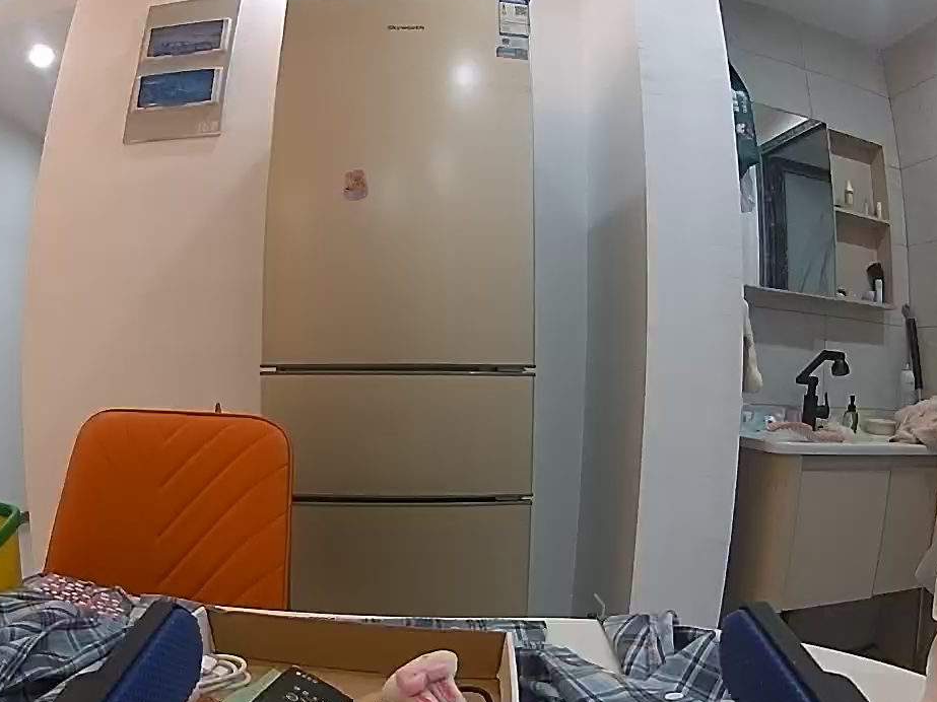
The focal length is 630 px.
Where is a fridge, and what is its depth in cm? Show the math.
Pixel: (398, 338)
Endpoints: (263, 303), (533, 303)
Size in the image = 533 - 263 = 270 px
Real size ≈ 51.0 cm
Distance from the camera = focal length * real size / size in the image = 630 * 51.0 / 270 = 119.0 cm
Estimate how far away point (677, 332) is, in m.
1.262
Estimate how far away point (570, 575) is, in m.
1.754
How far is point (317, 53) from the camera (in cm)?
108.0
